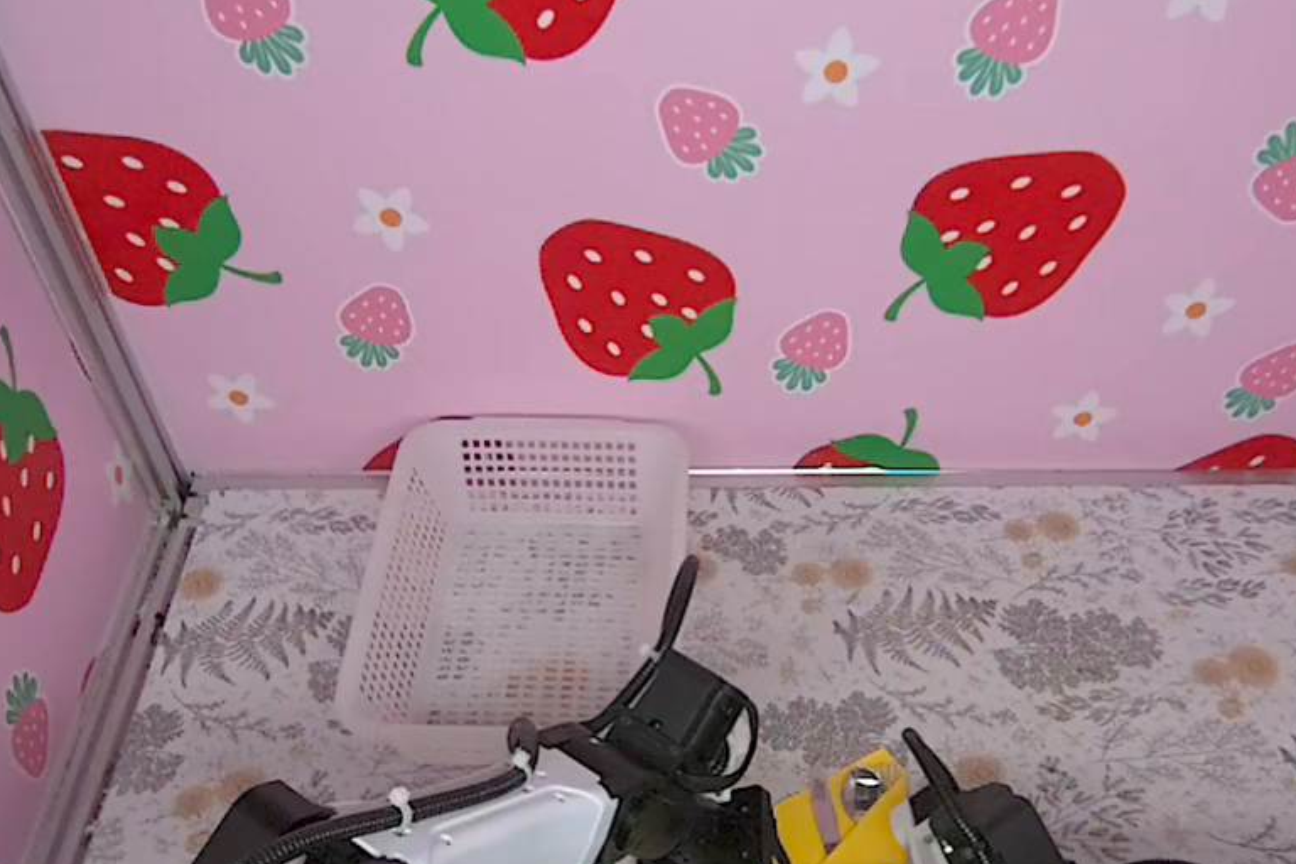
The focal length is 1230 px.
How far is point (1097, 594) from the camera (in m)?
1.152
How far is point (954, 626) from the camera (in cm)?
113.2
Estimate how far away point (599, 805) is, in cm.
65.9
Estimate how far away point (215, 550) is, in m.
1.187
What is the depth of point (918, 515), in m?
1.221
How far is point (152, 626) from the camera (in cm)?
115.1
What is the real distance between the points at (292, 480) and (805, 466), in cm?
53.1
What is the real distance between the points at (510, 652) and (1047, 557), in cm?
51.7
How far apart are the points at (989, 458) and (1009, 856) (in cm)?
62.5
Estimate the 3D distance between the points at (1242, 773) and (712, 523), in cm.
52.5
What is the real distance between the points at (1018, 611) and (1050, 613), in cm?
2.9
